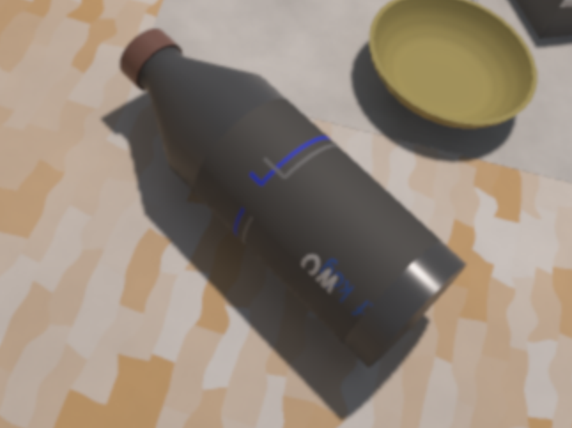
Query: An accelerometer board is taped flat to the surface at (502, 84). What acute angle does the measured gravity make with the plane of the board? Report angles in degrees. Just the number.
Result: 51
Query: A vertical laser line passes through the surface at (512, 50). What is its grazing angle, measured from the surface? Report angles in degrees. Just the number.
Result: 31
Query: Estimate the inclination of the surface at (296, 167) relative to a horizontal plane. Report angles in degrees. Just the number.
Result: 12
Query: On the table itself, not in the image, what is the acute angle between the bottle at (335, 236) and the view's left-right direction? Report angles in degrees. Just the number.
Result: 45
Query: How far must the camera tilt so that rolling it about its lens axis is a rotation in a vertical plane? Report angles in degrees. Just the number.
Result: 58
